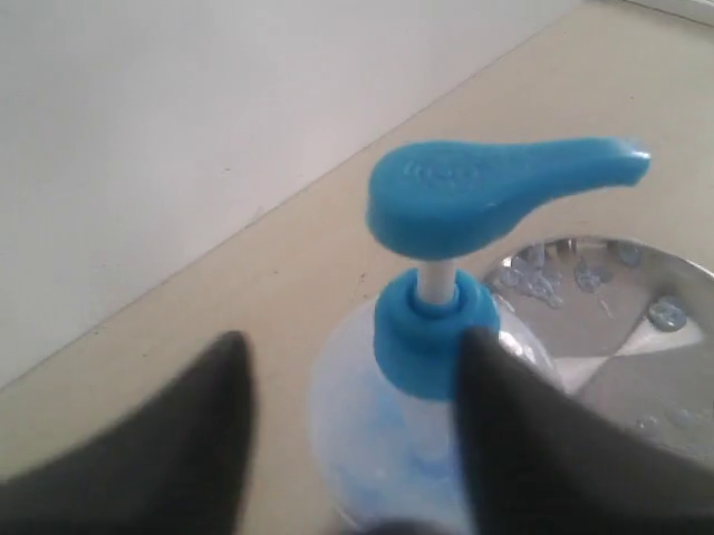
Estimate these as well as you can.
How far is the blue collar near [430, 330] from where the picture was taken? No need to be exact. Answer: 15 centimeters
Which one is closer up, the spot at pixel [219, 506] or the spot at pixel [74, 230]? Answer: the spot at pixel [219, 506]
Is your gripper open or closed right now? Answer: Open
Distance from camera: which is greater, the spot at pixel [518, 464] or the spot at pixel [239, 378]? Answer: the spot at pixel [239, 378]
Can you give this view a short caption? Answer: Blue-topped pump bottle beside a metal bowl
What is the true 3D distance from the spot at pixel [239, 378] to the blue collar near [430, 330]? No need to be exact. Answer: 6 centimeters
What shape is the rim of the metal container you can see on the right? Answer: Its rim is rounded, like part of a circle.
